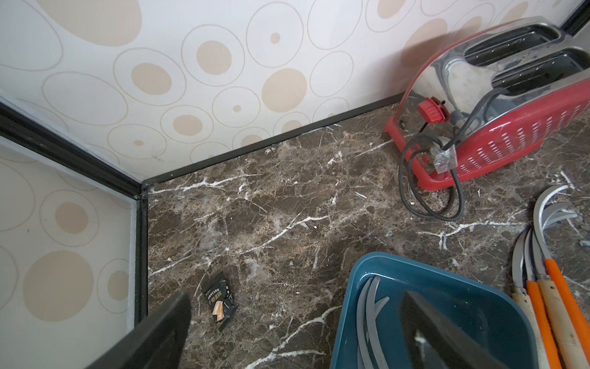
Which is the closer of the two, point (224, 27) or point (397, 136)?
point (224, 27)
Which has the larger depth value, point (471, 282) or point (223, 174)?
point (223, 174)
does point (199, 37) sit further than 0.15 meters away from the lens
yep
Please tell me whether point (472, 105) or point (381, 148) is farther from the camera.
point (381, 148)
